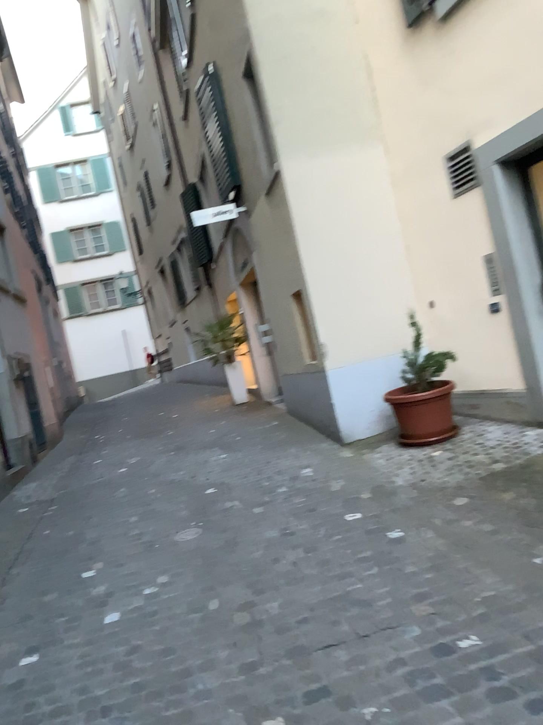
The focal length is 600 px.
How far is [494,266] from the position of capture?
4.72 metres

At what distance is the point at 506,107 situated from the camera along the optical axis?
14.3 feet

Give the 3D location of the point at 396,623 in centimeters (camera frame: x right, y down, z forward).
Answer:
(52, 111, 248)

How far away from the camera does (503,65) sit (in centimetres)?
434

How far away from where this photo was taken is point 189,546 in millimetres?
3797

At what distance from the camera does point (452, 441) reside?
477cm

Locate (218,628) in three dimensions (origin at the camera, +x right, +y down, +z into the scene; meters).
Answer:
(-0.24, 1.24, 2.72)

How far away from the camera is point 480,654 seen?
7.18ft

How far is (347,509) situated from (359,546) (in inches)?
23.6

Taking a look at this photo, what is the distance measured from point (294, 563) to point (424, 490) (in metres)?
1.16

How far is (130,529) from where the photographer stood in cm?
437

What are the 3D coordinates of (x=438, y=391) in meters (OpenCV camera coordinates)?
(1.37, 0.29, 4.89)

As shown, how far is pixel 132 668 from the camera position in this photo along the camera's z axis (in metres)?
2.53

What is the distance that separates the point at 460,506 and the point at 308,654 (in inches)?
60.5

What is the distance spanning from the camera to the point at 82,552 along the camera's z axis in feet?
13.4

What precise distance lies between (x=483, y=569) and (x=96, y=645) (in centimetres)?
183

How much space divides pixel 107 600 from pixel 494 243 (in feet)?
11.9
